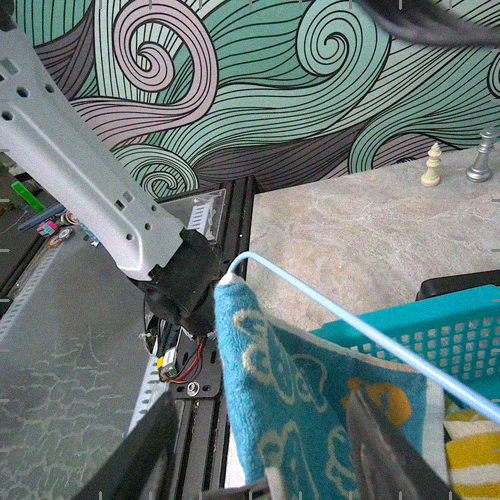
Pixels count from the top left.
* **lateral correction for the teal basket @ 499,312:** right
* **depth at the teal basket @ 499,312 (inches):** 9
